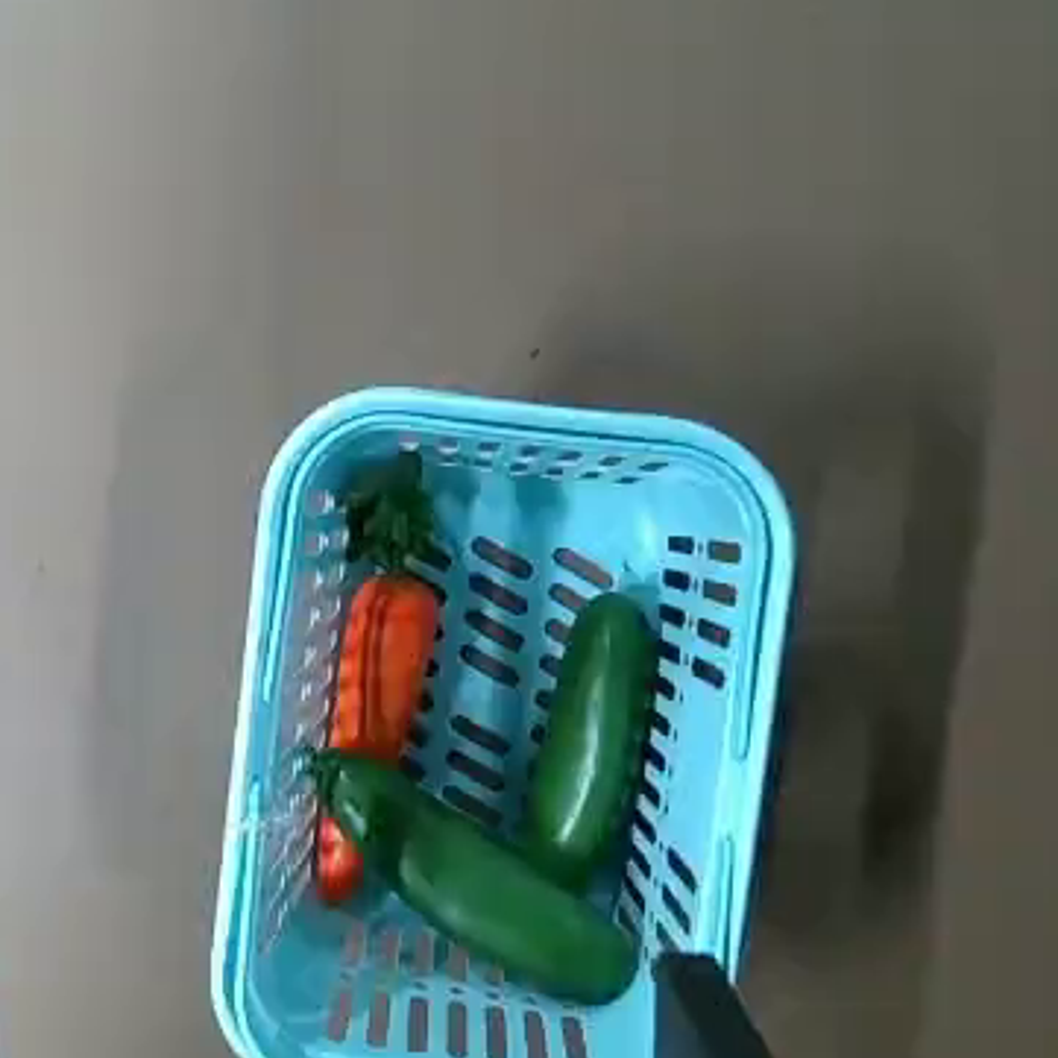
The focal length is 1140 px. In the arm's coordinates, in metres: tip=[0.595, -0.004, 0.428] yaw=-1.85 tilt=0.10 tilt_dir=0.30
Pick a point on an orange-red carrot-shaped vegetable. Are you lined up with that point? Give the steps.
Orange-red carrot-shaped vegetable: at (382, 666)
Spot straight below the gripper: (420, 651)
Offset right in the picture: about -0.018 m
Offset up in the picture: about -0.006 m
Picture right, in the arm's axes = (cos(yaw), sin(yaw)) = (cos(-1.85), sin(-1.85)) = (-0.276, -0.961)
Picture up, in the arm's axes = (-sin(yaw), cos(yaw)) = (0.961, -0.276)
Move = offset right * picture right + offset up * picture up = -0.018 * (-0.276, -0.961) + (-0.006) * (0.961, -0.276) = (-0.001, 0.019) m
Target = tip + move = (0.595, -0.004) + (-0.001, 0.019) = (0.594, 0.015) m
Length of the move = sqrt((-0.001)^2 + 0.019^2) = 0.019 m
Lined up (within 0.02 m)? 0.019 < 0.02, so yes
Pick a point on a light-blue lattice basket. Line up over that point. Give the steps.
Light-blue lattice basket: at (282, 827)
Spot straight below the gripper: (420, 651)
Offset right in the picture: about -0.057 m
Offset up in the picture: about -0.069 m
Picture right, in the arm's axes = (cos(yaw), sin(yaw)) = (cos(-1.85), sin(-1.85)) = (-0.276, -0.961)
Picture up, in the arm's axes = (-sin(yaw), cos(yaw)) = (0.961, -0.276)
Move = offset right * picture right + offset up * picture up = -0.057 * (-0.276, -0.961) + (-0.069) * (0.961, -0.276) = (-0.051, 0.074) m
Target = tip + move = (0.595, -0.004) + (-0.051, 0.074) = (0.544, 0.070) m
Length of the move = sqrt((-0.051)^2 + 0.074^2) = 0.090 m
Already lined up (within 0.02 m)? 0.090 >= 0.02, so no
